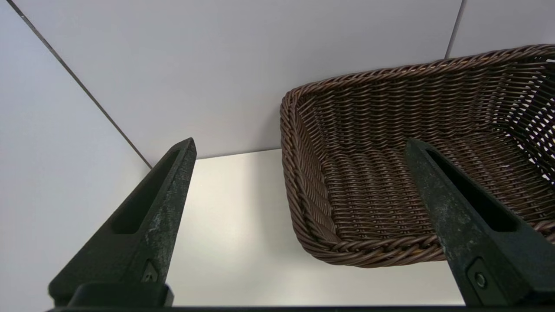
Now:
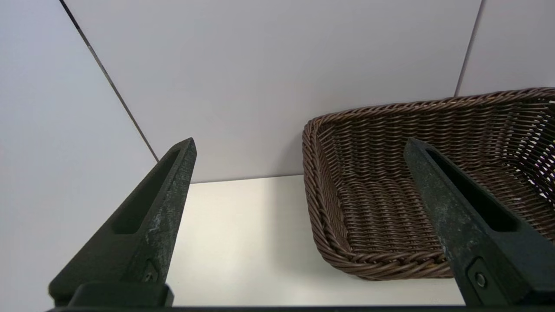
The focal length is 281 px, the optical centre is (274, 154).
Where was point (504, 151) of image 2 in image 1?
[494, 116]
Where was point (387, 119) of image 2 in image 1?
[373, 87]
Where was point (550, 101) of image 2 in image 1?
[547, 60]
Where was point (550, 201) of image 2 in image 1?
[539, 166]
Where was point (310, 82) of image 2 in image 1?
[286, 48]
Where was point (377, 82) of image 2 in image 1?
[360, 46]
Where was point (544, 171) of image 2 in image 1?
[535, 136]
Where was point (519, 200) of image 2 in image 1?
[507, 167]
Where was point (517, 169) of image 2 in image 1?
[507, 133]
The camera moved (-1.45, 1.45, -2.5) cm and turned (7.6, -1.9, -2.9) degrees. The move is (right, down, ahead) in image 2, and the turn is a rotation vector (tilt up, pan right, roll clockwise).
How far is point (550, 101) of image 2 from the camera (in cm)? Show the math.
In image 1: (547, 60)
Lens distortion: small
Without the rotation = (547, 60) rotated by (-7.6, 1.9, 2.9) degrees = (560, 111)
Shift in x = 560 - 550 = 10 px
Pixels from centre = 560 - 274 = 286 px
Depth = (focal length * move right - pixels from centre * move ahead) / shift = (281 * (-1.45) - 286 * (-2.5)) / 10 = (-407.45 - (-715)) / 10 = 307.55 / 10 = 30.8 cm
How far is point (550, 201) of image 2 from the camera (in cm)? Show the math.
In image 1: (539, 166)
Lens distortion: small
Without the rotation = (539, 166) rotated by (-7.6, 1.9, 2.9) degrees = (560, 219)
Shift in y = 219 - 201 = 18 px
Pixels from centre = 219 - 154 = 65 px
Depth = (focal length * move down - pixels from centre * move ahead) / shift = (281 * 1.45 - 65 * (-2.5)) / 18 = (407.45 - (-162.5)) / 18 = 569.95 / 18 = 31.7 cm
